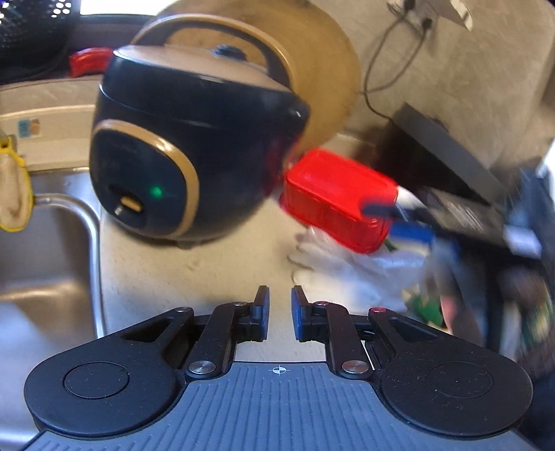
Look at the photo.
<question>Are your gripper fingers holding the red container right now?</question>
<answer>No, the red container is on the counter, away from my fingers.</answer>
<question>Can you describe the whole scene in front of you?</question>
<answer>I'm looking at a kitchen counter with a metal sink on the left and a dark rounded appliance with a carrying handle standing near the wall. A red container, some clear plastic and a large round board are also there. My black gripper fingers are in the foreground.</answer>
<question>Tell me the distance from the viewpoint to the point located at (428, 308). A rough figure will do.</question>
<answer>325 mm</answer>
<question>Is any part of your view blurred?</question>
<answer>Yes, there is a blurred dark shape on the right side of the view.</answer>
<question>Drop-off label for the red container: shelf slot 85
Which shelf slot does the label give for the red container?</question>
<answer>The label gives shelf slot 85.</answer>
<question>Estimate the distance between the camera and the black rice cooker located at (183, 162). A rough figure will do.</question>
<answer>175 mm</answer>
